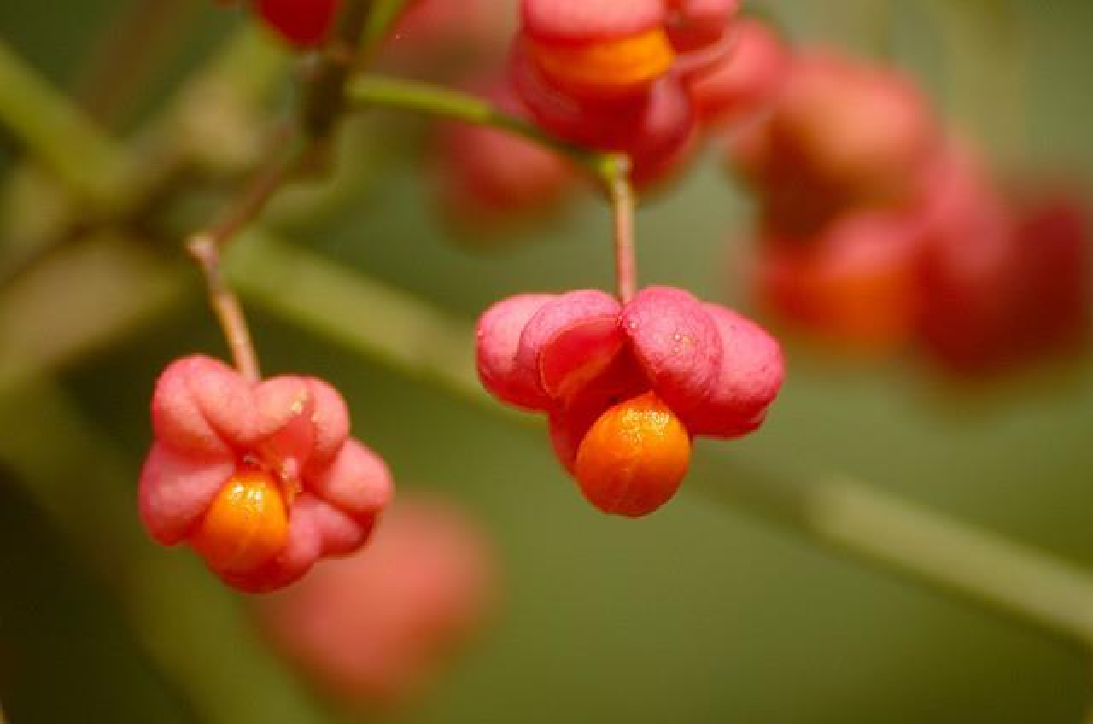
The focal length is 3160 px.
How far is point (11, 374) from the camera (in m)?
0.20
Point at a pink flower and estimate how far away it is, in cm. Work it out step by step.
Position in the image: (629, 383)
Endpoints: (479, 362), (772, 400)
Apparent size = sqrt((772 - 479)^2 + (400 - 362)^2) = 295 px
Physical size: about 1.3 cm
Distance = focal length * physical size / apparent size = 3160 * 1.3 / 295 = 13.9 cm
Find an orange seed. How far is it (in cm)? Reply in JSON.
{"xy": [607, 64], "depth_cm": 14.7}
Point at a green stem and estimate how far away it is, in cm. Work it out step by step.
Position in the image: (477, 116)
Endpoints: (354, 79), (624, 168)
Apparent size = sqrt((624 - 354)^2 + (168 - 79)^2) = 284 px
Physical size: about 1.3 cm
Distance = focal length * physical size / apparent size = 3160 * 1.3 / 284 = 14.5 cm
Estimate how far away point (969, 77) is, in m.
0.22
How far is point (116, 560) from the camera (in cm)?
19.5
